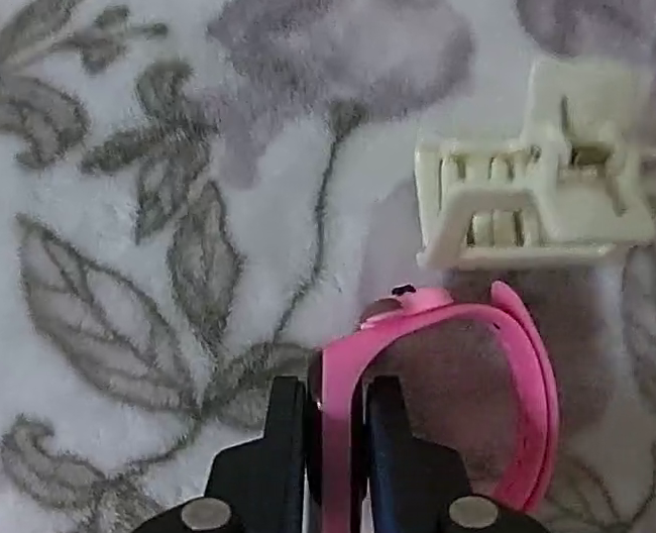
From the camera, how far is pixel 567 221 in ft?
0.335

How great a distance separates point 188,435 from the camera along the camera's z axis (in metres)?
0.135

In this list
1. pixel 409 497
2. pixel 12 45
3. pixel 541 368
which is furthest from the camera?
pixel 12 45

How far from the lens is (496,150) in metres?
0.114

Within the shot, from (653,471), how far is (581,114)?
9.6cm

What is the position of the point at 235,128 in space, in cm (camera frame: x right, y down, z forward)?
(-2.2, -3.3, 14.5)

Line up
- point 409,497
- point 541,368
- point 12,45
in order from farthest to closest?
point 12,45 > point 541,368 > point 409,497

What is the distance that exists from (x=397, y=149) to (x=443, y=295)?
0.042 meters

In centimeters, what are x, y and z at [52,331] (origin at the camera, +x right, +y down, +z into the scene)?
(-6.5, 1.6, 13.6)

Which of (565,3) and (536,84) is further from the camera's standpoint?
(565,3)

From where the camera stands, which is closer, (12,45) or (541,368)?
(541,368)

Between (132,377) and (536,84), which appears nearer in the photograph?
(536,84)

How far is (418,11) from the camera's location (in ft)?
0.498

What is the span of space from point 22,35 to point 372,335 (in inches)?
4.79

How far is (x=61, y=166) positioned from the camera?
141mm

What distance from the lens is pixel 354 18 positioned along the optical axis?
150 millimetres

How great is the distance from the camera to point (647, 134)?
0.151m

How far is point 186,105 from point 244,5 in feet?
0.103

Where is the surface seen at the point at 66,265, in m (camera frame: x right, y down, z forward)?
(-0.062, 0.000, 0.138)

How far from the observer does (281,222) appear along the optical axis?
142 millimetres

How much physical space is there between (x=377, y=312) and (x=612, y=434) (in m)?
0.070

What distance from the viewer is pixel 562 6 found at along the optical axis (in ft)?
0.507

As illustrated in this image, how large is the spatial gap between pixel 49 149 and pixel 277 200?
0.059m
